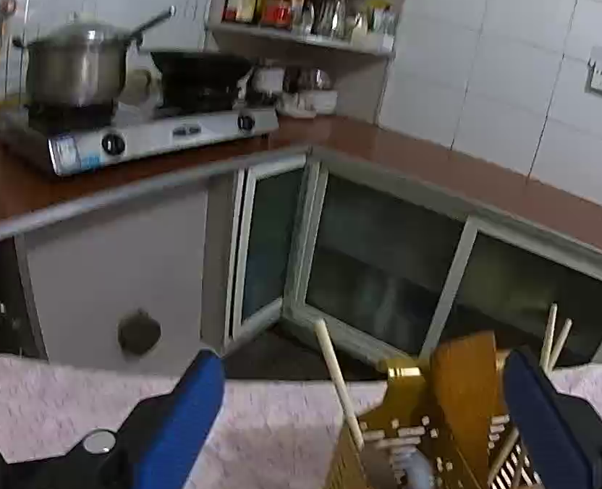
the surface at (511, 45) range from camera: 1.385 meters.
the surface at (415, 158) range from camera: 1.380 meters.
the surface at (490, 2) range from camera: 1.376 meters.
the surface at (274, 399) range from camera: 0.421 meters.
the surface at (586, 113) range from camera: 1.307 meters.
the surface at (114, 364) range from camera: 1.060 meters.
